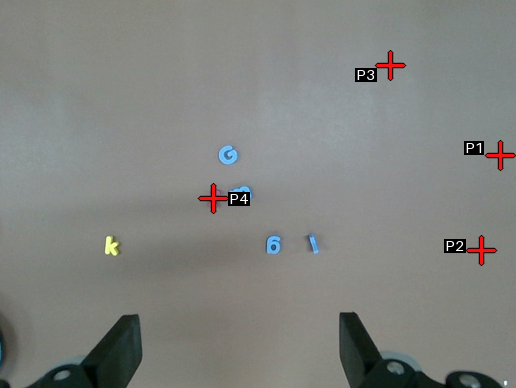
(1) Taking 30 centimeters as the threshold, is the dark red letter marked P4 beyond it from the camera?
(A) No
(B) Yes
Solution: B
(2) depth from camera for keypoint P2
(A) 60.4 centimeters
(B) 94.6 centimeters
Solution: A
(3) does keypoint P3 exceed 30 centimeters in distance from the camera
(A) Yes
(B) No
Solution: A
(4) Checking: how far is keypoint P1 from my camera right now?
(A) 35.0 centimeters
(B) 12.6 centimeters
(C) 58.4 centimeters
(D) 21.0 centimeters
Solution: C
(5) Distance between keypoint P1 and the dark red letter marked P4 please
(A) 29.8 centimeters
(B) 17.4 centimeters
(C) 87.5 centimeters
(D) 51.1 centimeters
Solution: D
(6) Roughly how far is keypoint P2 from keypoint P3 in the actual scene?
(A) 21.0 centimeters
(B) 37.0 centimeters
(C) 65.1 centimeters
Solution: B
